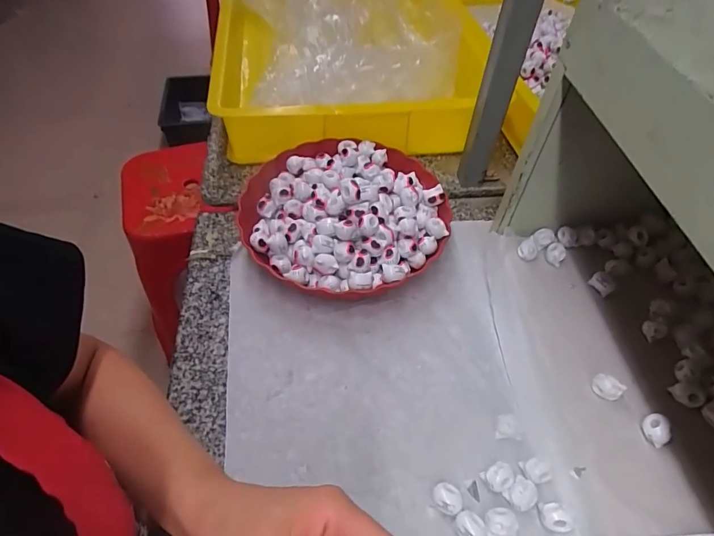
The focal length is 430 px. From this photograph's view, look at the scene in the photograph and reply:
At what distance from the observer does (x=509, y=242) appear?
516mm

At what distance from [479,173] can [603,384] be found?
0.315 m

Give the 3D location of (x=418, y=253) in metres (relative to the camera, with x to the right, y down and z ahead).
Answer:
(0.069, -0.016, 0.488)

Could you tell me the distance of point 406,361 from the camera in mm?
445

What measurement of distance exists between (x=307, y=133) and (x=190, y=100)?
1.865 m

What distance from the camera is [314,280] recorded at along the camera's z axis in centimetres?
48.5

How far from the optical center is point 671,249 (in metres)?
0.503

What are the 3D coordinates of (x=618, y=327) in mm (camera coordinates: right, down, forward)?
(280, 63, 457)

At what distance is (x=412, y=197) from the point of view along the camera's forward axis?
50.4 centimetres

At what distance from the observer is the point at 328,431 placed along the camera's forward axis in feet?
1.305

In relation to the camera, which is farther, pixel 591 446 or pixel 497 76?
pixel 497 76

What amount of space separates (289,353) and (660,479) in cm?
35.3

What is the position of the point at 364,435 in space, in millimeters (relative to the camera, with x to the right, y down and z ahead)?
(7, 154, 395)

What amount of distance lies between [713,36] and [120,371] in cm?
48.2

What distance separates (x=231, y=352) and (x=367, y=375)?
143 millimetres

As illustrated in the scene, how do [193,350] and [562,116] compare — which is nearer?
[562,116]

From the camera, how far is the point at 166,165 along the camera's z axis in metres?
1.066

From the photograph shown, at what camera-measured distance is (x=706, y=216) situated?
233mm

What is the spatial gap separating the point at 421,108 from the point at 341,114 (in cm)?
10.6

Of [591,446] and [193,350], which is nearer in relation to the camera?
[591,446]

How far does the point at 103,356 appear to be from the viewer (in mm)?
351
